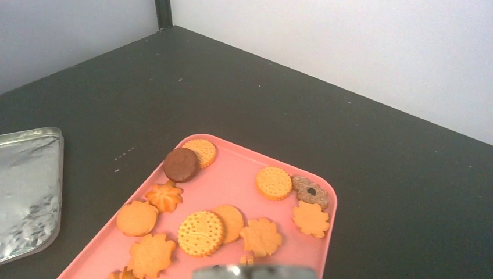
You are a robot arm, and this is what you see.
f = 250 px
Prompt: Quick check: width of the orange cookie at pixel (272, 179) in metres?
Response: Around 0.045 m, I'd say.

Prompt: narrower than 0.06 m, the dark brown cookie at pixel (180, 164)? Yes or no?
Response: Yes

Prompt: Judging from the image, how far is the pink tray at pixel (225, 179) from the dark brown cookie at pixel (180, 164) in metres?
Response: Roughly 0.060 m.

